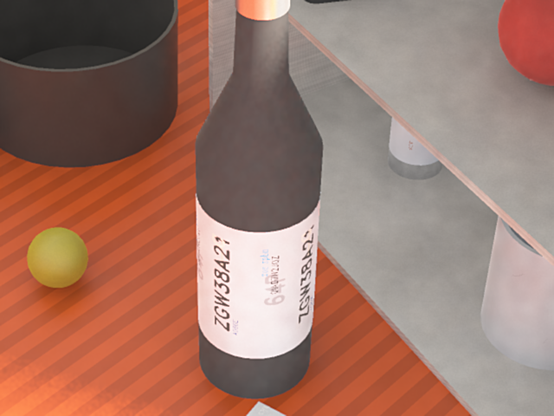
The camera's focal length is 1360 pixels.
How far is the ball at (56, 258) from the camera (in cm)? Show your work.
Actual size ≈ 4.2 cm
Edge pixels: (36, 279), (78, 236)
Apparent size = sqrt((78 - 36)^2 + (279 - 236)^2) = 60 px
Depth = focal length * actual size / apparent size = 1360 * 4.2 / 60 = 95.2 cm
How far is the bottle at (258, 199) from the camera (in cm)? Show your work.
Actual size ≈ 7.4 cm
Edge pixels: (196, 199), (319, 199)
Apparent size = 319 - 196 = 123 px
Depth = focal length * actual size / apparent size = 1360 * 7.4 / 123 = 81.8 cm
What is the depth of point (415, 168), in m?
1.055
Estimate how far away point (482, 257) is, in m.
0.998
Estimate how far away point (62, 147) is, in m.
1.058
